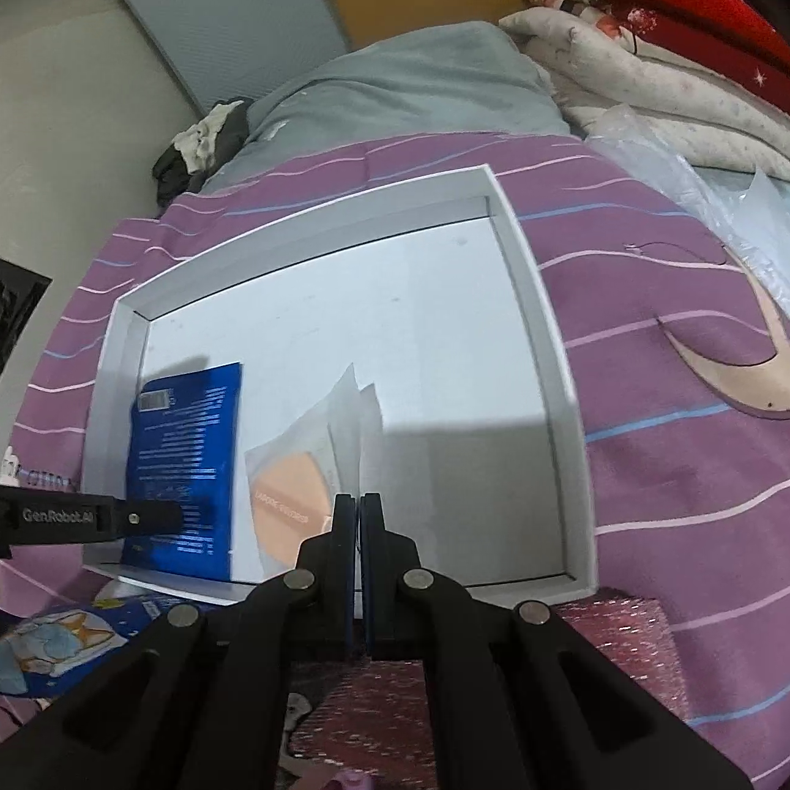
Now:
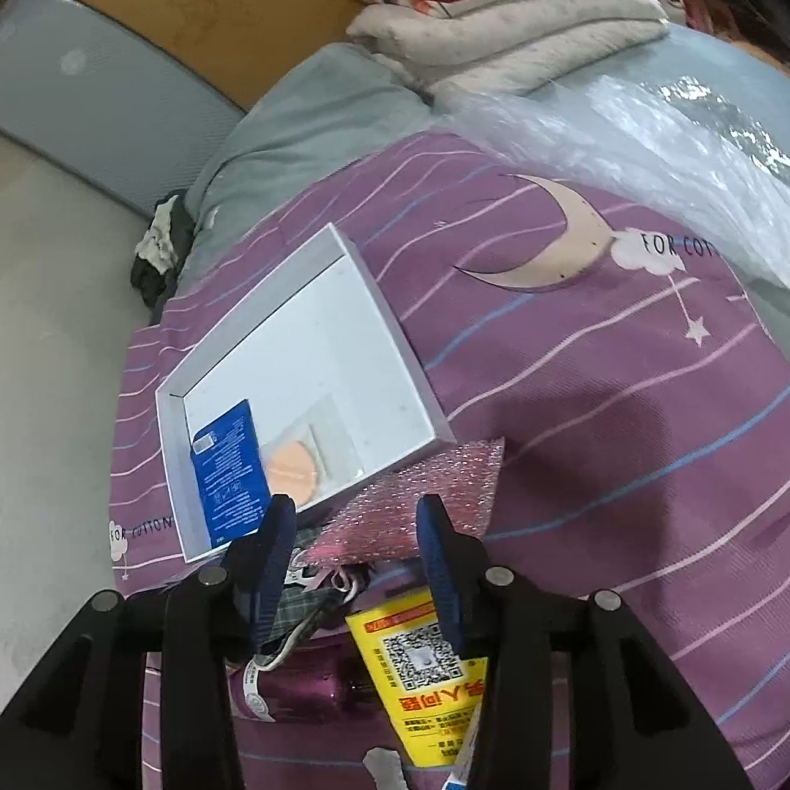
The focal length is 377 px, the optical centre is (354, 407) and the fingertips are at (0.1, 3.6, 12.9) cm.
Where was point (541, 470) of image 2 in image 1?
[696, 669]
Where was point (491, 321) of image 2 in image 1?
[682, 421]
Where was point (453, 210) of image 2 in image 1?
[647, 243]
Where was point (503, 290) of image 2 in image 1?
[703, 385]
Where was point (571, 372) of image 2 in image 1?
[750, 543]
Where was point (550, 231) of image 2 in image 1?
[761, 338]
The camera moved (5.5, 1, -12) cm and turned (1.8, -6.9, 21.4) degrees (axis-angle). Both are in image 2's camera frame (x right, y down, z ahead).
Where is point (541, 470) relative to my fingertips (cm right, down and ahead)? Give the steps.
In image 1: (696, 669)
Lens distortion: too large to triangulate
Depth by eye ≈ 16.9 cm
Right of the camera ≈ 9.3 cm
Down from the camera ≈ 3.1 cm
Offset = (right, down, depth) - fingertips = (9.3, 3.1, 16.9) - (0.1, 3.6, 12.9) = (9.2, -0.5, 4.0) cm
If I closed now, would that point be between the fingertips? no
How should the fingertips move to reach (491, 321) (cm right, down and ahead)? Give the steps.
In image 1: (682, 421)
Lens distortion: too large to triangulate
Depth by eye ≈ 21.2 cm
Right of the camera ≈ 8.2 cm
Down from the camera ≈ -5.2 cm
Offset = (right, down, depth) - fingertips = (8.2, -5.2, 21.2) - (0.1, 3.6, 12.9) = (8.1, -8.8, 8.3) cm
If I closed now, would that point be between the fingertips? no
